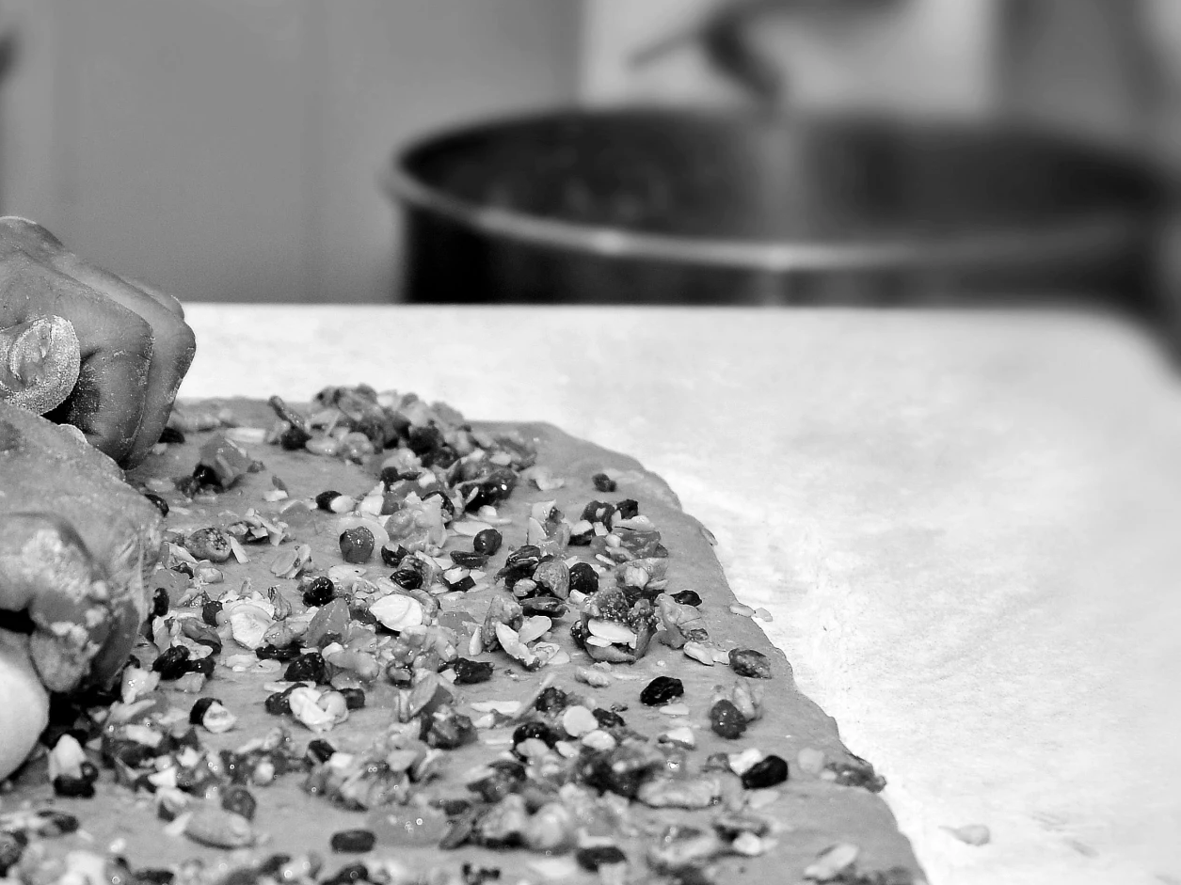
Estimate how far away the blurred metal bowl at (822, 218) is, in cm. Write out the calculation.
Edge pixels: (395, 199), (1161, 204)
Real size: about 26.0 cm
Size in the image = sqrt((1161 - 395)^2 + (204 - 199)^2) = 766 px
Focal length: about 5610 px
Depth = focal length * real size / size in the image = 5610 * 26.0 / 766 = 190.4 cm
